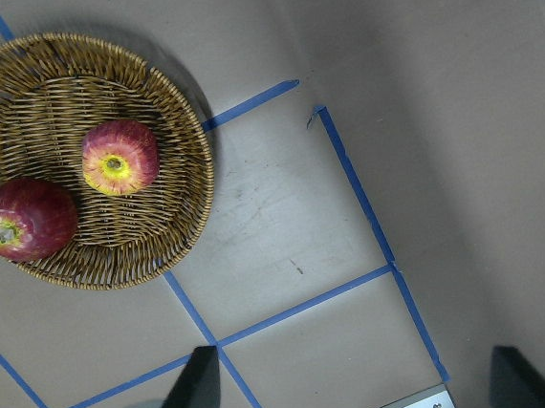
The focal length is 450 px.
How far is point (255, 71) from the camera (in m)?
0.440
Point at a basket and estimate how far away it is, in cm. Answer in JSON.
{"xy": [67, 83], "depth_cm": 42.8}
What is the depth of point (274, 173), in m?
0.479
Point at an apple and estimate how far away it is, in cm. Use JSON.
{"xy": [119, 148], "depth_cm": 38.5}
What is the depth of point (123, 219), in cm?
47.9
